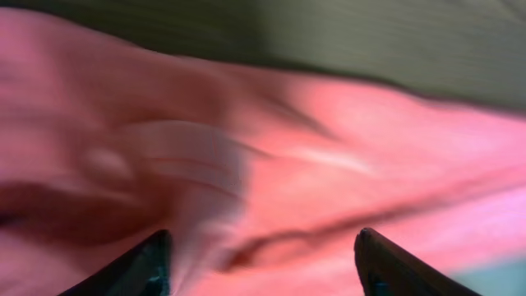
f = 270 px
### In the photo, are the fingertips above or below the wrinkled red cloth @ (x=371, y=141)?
below

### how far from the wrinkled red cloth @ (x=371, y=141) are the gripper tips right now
13.0 cm

